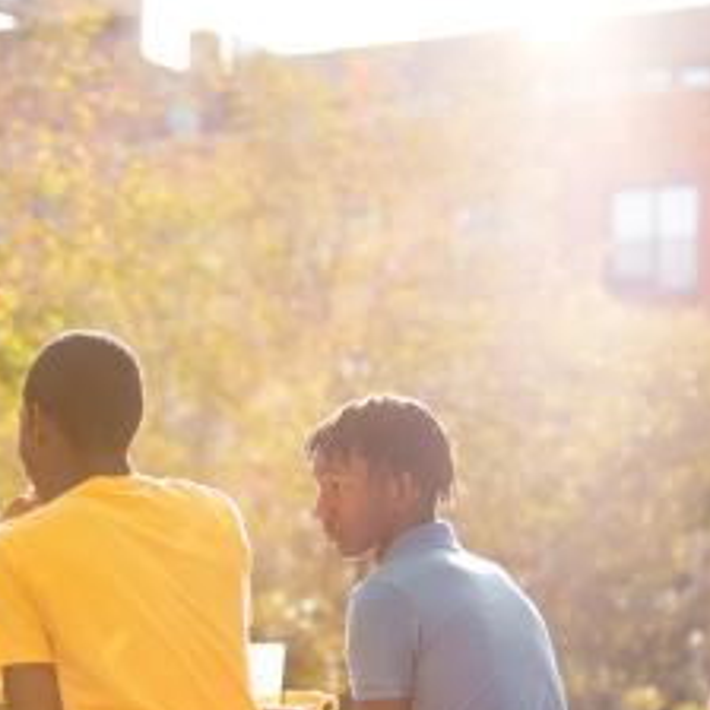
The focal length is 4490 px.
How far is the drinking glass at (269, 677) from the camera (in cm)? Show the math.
Edge pixels: (266, 641), (266, 705)
Actual span: about 15.5 cm
Span in the image = 705 - 641 = 64 px
Distance from the camera = focal length * actual span / span in the image = 4490 * 15.5 / 64 = 1087.4 cm
